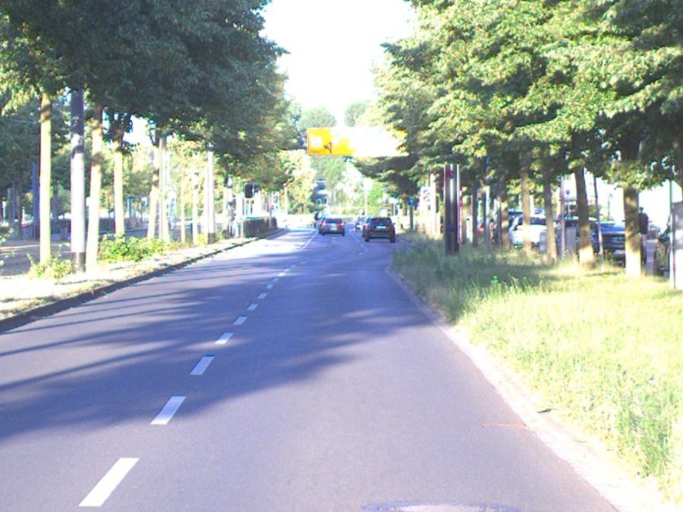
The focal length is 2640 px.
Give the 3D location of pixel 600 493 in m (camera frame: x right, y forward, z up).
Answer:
(1.49, 15.24, -1.36)

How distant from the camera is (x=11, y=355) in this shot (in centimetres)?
2817

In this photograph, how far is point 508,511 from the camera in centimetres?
1417

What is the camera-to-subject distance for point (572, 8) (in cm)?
4331

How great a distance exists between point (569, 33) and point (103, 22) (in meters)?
9.14

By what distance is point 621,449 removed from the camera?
58.7 ft

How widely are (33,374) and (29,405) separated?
4.27m

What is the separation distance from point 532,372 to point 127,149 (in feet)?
126

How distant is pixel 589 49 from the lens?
40.6 metres

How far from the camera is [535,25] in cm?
4091

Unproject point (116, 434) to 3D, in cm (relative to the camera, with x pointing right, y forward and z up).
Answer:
(-161, 1897, -127)

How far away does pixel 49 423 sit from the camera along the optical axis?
19.7 metres

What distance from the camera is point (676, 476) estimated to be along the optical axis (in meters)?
14.8

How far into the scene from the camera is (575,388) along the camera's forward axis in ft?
72.5

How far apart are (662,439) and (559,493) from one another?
1702 millimetres

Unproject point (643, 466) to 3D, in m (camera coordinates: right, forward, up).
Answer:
(1.87, 16.38, -1.30)
